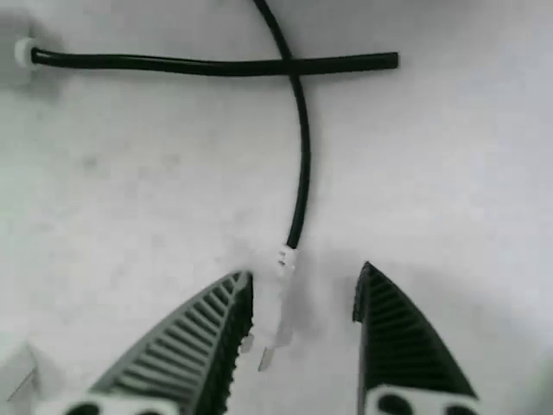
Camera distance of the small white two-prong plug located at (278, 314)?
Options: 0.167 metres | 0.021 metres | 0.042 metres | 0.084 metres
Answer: 0.167 metres
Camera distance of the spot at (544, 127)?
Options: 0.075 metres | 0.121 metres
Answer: 0.121 metres
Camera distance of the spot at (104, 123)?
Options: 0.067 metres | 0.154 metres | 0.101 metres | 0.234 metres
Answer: 0.154 metres
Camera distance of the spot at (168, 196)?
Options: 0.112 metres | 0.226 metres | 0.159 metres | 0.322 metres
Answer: 0.159 metres
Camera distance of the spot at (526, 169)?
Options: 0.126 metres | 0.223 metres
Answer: 0.126 metres
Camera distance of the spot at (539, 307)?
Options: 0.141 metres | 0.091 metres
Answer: 0.141 metres
